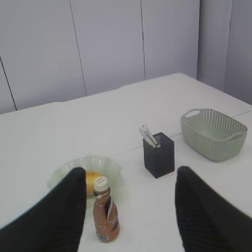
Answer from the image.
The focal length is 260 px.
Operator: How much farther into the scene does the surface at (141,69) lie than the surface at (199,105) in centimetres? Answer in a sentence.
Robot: Compared with the surface at (199,105), the surface at (141,69) is farther from the lens by 32 centimeters.
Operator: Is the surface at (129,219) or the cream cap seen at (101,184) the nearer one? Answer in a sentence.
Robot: Of the surface at (129,219) and the cream cap seen at (101,184), the lower depth value goes to the cream cap seen at (101,184).
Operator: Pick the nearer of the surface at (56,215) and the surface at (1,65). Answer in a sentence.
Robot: Comparing the surface at (56,215) and the surface at (1,65), the smaller distance from the camera belongs to the surface at (56,215).
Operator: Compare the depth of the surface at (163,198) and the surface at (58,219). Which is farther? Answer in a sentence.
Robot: Of the surface at (163,198) and the surface at (58,219), the more distant from the viewpoint is the surface at (163,198).
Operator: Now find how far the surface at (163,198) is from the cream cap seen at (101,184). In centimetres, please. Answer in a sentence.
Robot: The cream cap seen at (101,184) and the surface at (163,198) sit about 23 centimeters from each other.
